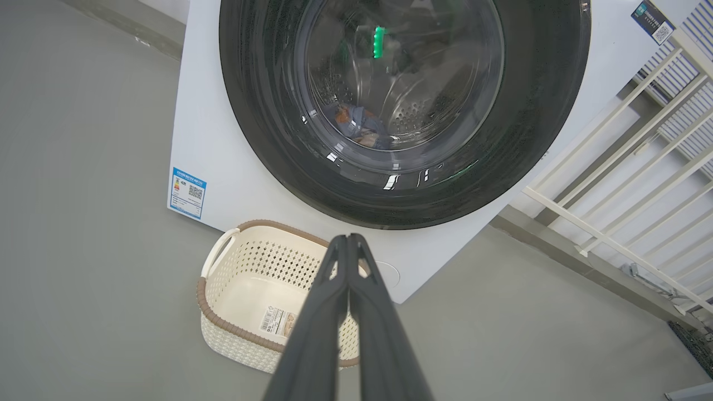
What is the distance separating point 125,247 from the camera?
480 mm

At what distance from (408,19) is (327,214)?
12.68 inches

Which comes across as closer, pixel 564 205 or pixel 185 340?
pixel 185 340

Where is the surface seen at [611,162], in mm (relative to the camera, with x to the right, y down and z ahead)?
(1183, -148, 1207)

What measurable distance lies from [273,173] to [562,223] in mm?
1722

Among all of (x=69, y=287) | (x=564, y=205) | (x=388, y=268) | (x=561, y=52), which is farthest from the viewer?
(x=564, y=205)

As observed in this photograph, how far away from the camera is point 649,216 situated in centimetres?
138.2

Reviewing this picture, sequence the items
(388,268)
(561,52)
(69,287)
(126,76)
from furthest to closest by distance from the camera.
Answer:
(126,76)
(388,268)
(69,287)
(561,52)

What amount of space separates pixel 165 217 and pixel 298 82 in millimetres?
408

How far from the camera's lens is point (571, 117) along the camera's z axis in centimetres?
38.5

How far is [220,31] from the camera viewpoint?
1.140ft

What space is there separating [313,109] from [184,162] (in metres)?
0.258

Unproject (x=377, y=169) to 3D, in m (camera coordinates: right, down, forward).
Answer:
(0.041, -0.044, 0.471)

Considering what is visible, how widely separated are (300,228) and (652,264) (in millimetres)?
2185

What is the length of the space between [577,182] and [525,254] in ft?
1.583

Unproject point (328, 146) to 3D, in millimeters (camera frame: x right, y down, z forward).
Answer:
(-42, -80, 455)

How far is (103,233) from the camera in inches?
18.87

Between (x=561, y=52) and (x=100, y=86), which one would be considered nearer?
(x=561, y=52)

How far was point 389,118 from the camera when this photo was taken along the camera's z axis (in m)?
0.452

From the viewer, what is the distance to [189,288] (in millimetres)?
485

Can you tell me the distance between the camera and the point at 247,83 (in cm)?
38.0

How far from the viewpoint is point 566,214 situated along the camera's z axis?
4.721 feet

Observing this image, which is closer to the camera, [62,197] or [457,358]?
[62,197]
